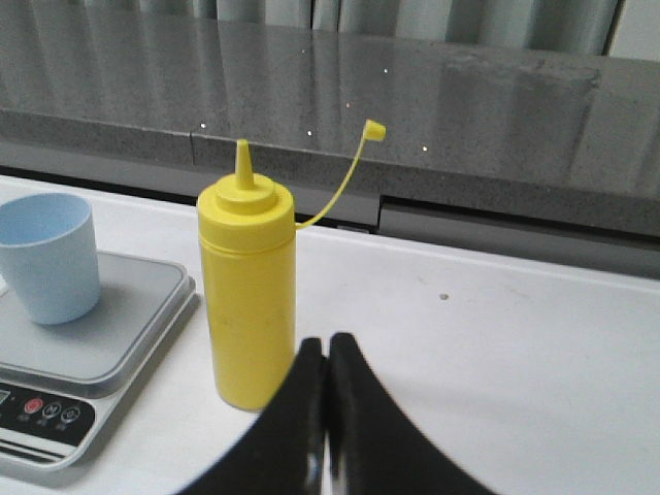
The surface at [231, 236] has a depth from the camera of 30.5 cm.
From the viewpoint of this photo, the cup at [46, 259] is 35.5 cm away.
From the camera, the surface at [434, 200] is more distant than the surface at [201, 202] by 22.6 cm.
